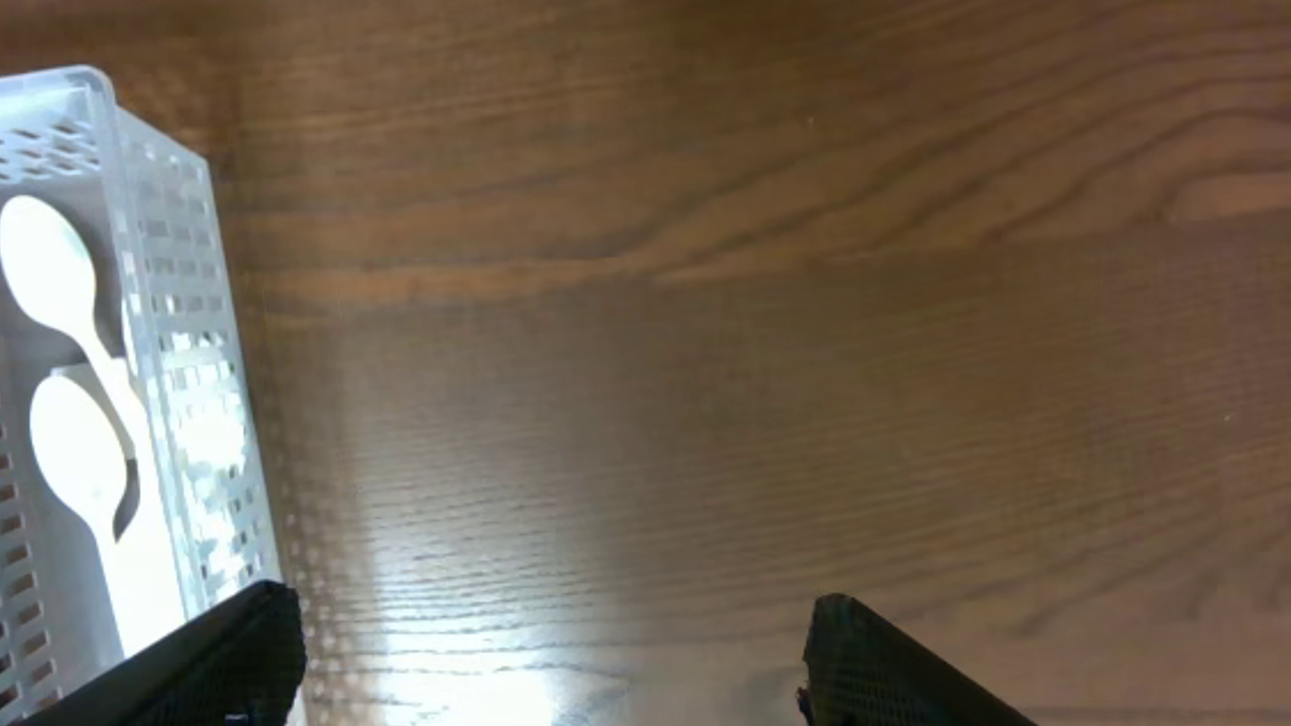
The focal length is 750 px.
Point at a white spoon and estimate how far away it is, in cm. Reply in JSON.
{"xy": [42, 251], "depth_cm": 31.4}
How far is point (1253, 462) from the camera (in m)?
0.329
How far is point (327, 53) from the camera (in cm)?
31.5
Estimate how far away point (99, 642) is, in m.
0.335
